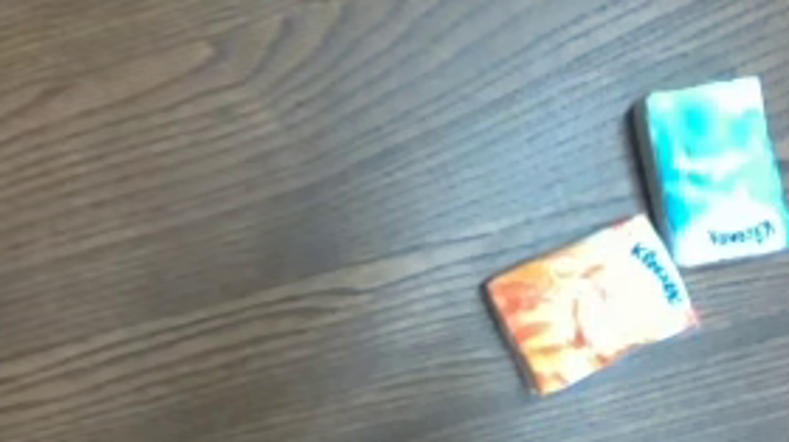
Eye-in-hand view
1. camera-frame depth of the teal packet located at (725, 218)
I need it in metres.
0.375
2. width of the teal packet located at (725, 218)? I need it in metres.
0.051
